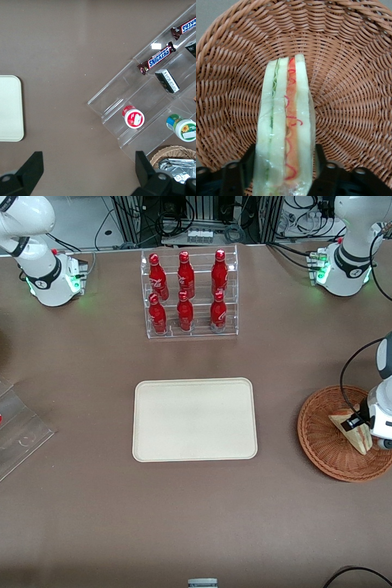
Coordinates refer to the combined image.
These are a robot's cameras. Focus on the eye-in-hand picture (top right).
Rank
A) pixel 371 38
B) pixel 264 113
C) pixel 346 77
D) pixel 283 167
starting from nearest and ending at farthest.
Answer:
pixel 283 167
pixel 264 113
pixel 371 38
pixel 346 77

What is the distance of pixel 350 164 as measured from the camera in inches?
9.42

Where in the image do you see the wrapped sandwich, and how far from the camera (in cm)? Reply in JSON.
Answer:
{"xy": [286, 135], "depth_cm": 14.1}

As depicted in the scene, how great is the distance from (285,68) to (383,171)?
0.604 feet

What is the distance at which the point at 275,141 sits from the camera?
14.0 cm

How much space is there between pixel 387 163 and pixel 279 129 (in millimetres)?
160

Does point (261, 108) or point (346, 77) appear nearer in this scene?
point (261, 108)

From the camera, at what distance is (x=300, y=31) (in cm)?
20.2

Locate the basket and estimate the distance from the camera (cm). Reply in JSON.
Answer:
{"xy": [363, 94], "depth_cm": 21.2}

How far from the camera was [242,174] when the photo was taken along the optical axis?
113 millimetres

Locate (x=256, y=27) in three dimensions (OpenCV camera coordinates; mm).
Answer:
(-43, -82, 186)

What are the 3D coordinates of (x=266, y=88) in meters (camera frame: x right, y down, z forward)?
(-0.030, -0.010, 0.174)

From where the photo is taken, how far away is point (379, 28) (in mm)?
161

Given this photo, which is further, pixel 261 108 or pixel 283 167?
pixel 261 108

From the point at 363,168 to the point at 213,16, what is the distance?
0.251m

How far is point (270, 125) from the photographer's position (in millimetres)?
149

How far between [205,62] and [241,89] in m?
0.057

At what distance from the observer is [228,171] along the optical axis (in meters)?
0.108

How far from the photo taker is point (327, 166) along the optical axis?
0.111 metres
